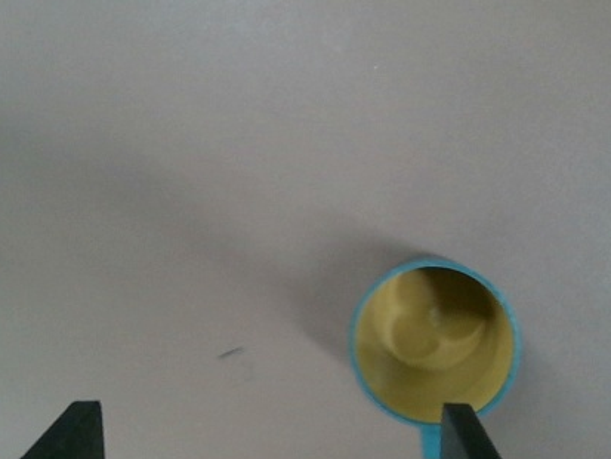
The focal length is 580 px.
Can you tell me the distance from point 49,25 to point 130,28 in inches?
2.67

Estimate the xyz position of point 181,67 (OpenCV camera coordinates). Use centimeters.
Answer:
(-8.9, -11.6, 40.9)

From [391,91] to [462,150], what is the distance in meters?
0.061

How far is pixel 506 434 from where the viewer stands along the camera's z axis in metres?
0.365

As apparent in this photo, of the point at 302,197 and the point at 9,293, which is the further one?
the point at 9,293

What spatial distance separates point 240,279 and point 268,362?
6.0 cm

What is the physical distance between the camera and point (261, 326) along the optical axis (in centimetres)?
39.7

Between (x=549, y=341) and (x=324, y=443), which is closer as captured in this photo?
(x=549, y=341)

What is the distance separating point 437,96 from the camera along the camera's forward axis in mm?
374

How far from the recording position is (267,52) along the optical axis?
396 millimetres

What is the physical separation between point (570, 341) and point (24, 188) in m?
0.400

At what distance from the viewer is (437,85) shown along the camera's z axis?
37.4cm

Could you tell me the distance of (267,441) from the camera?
39.6cm

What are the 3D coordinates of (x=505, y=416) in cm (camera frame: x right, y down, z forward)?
(12.7, 11.9, 36.6)

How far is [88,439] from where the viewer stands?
0.142 metres

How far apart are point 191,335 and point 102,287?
7.6 centimetres

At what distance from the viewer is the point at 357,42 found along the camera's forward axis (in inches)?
15.13

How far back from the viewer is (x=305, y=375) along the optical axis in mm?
391

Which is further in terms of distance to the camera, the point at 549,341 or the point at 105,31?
the point at 105,31

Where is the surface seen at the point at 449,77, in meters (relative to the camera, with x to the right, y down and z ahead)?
(0.094, -0.099, 0.372)

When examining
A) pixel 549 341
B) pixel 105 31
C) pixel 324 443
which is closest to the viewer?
pixel 549 341

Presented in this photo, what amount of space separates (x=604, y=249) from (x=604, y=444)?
0.121 metres

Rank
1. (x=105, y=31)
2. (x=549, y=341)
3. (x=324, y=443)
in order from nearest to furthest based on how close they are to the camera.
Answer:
(x=549, y=341) → (x=324, y=443) → (x=105, y=31)
